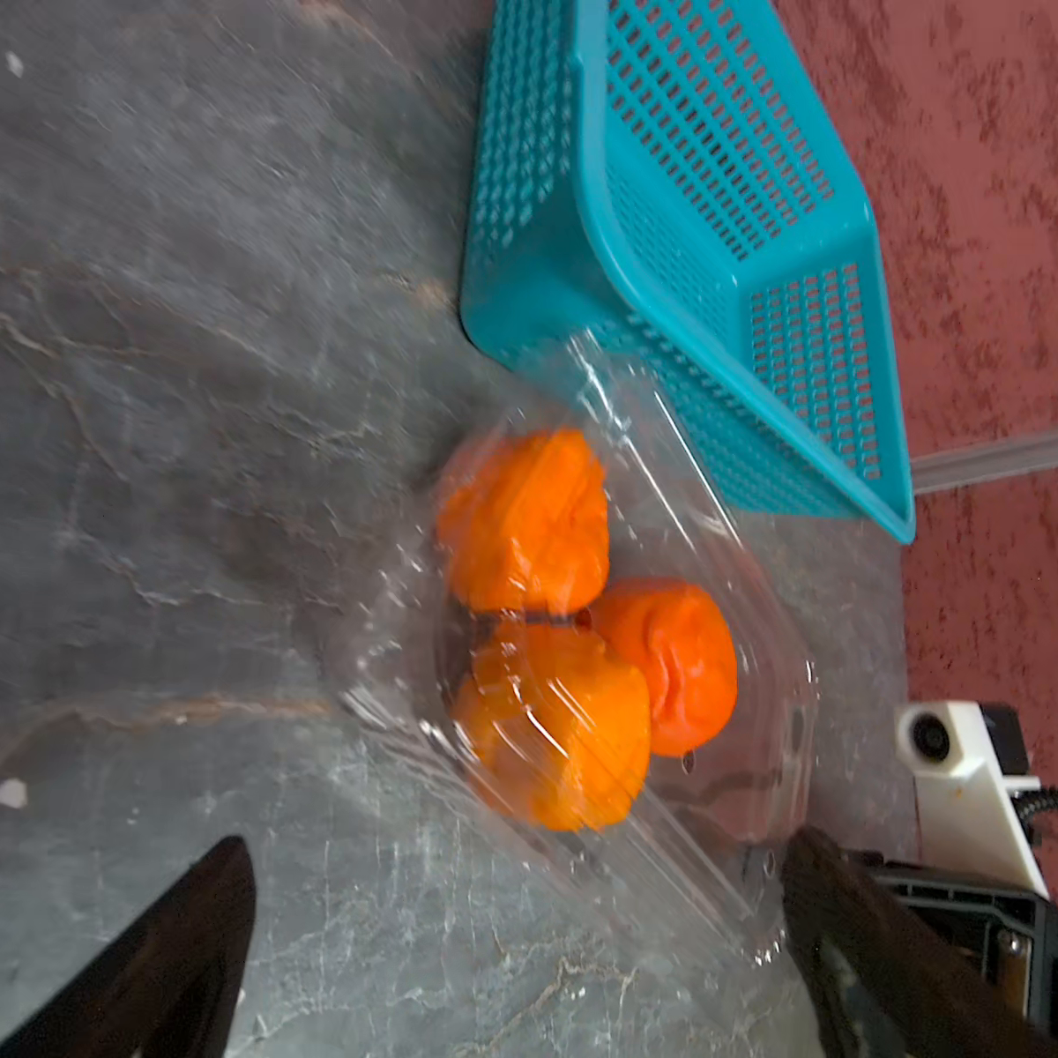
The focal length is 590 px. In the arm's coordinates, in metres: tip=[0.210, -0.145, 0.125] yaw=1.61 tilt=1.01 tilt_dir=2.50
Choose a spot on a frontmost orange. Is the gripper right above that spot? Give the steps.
Frontmost orange: at (554, 703)
Going straight down, the gripper lands at: (236, 781)
Error right in the image ≈ 0.078 m
Error up in the image ≈ 0.020 m
Image right, in the arm's axes = (cos(yaw), sin(yaw)) = (cos(1.61), sin(1.61)) = (-0.039, 0.999)
Image up, in the arm's axes = (-sin(yaw), cos(yaw)) = (-0.999, -0.039)
Move = error right × image right + error up × image up = 0.078 × (-0.039, 0.999) + 0.020 × (-0.999, -0.039) = (-0.023, 0.077) m
Target = tip + move = (0.210, -0.145) + (-0.023, 0.077) = (0.187, -0.068) m
Length of the move = √((-0.023)² + 0.077²) = 0.080 m
Lined up (within 0.02 m)? 0.080 ≥ 0.02, so no
